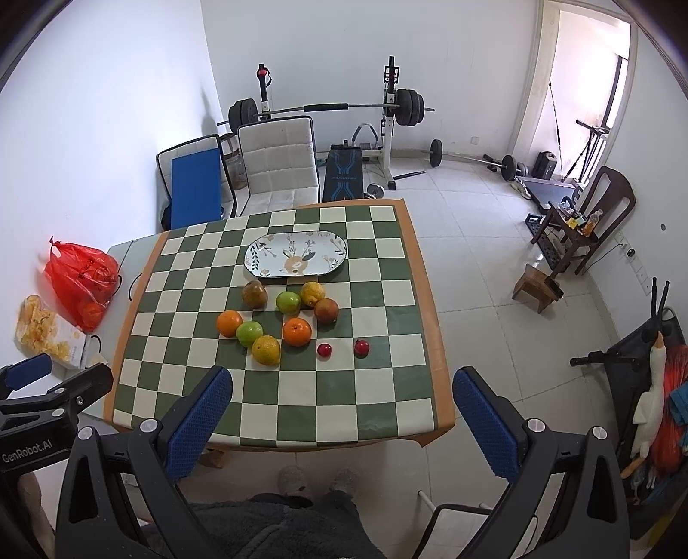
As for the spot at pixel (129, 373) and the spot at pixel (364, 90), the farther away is the spot at pixel (364, 90).
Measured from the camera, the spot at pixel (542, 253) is 169 centimeters away.
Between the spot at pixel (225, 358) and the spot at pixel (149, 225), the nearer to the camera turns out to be the spot at pixel (225, 358).
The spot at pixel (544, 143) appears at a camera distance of 201 centimeters.
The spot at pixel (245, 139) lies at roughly 115 centimeters from the camera.
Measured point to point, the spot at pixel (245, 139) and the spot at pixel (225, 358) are 114 centimeters apart.
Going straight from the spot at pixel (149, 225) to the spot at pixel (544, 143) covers 373 centimeters.
